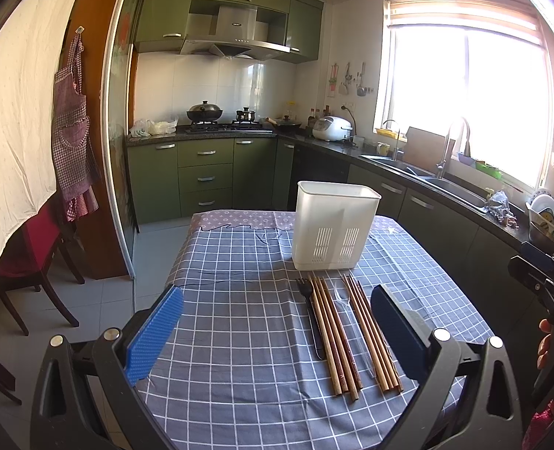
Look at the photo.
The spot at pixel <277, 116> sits 235 centimeters from the camera.
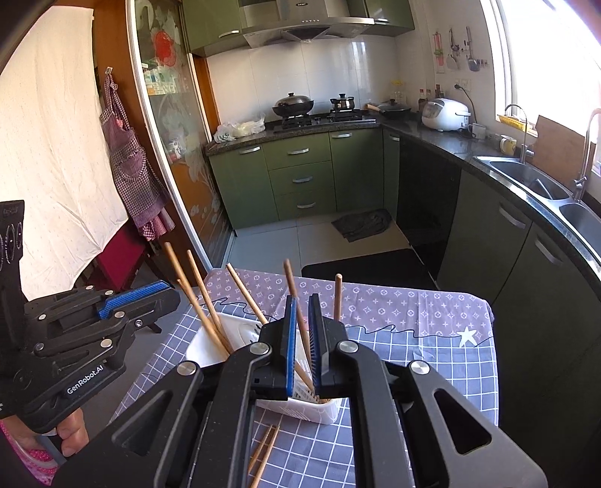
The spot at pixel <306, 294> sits 43 centimeters from the camera.
